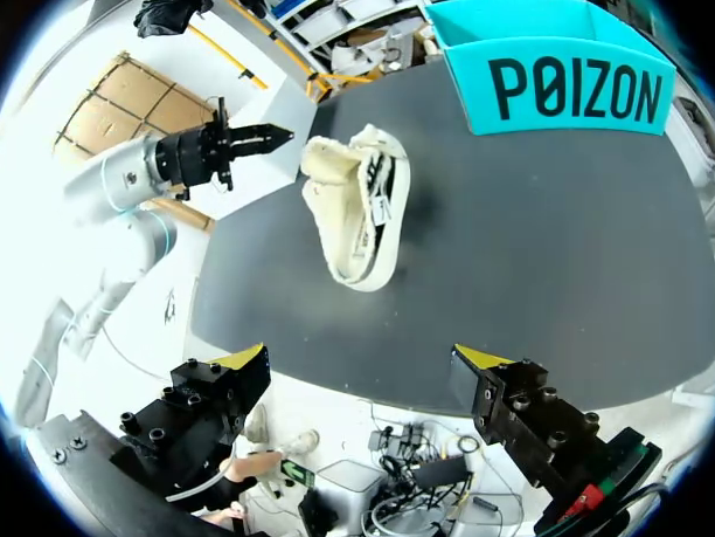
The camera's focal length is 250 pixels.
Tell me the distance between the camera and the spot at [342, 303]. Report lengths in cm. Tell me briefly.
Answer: About 34.5 centimeters from the camera.
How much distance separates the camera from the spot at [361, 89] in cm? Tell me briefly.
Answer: It's 51.5 centimeters away.
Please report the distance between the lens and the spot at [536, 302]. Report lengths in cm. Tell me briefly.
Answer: Estimated at 21.0 centimeters.
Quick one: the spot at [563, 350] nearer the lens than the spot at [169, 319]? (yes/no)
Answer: Yes
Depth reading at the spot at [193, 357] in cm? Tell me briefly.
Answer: 91.4 centimeters from the camera.
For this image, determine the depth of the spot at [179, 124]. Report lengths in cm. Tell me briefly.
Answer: The spot at [179, 124] sits about 103.9 centimeters away.
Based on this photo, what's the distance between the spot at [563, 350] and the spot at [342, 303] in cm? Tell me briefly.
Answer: Around 28.8 centimeters.
